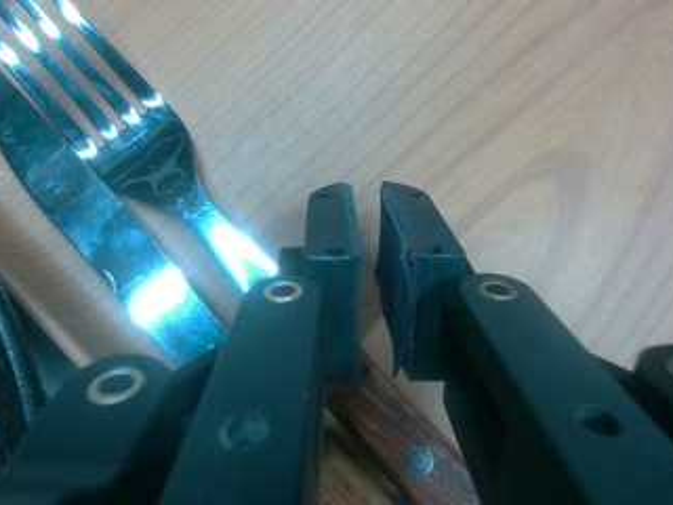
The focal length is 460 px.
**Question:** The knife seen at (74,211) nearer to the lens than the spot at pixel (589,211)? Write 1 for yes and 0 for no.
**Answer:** 1

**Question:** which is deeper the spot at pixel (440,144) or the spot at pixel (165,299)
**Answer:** The spot at pixel (440,144)

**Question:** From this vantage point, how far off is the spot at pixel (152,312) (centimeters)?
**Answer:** 10.4 cm

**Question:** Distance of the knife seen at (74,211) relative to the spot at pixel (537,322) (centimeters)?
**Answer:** 9.8 cm

